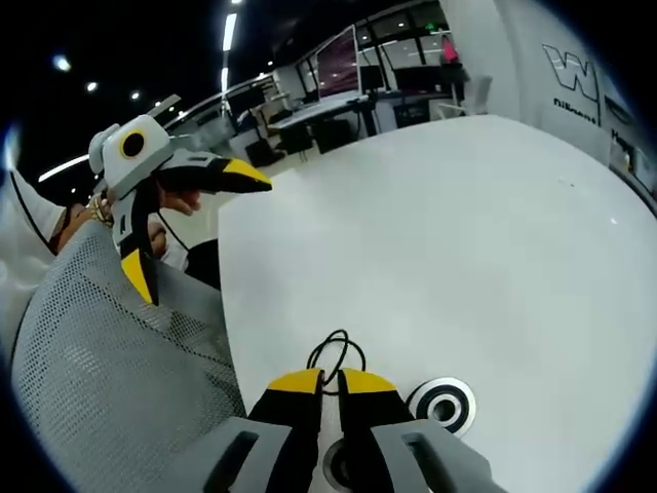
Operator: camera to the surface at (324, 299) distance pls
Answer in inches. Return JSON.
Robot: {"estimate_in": 7.5}
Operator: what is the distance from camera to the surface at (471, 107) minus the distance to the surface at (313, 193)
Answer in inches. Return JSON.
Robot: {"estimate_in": 30.9}
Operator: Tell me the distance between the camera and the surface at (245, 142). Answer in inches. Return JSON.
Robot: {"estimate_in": 119.1}
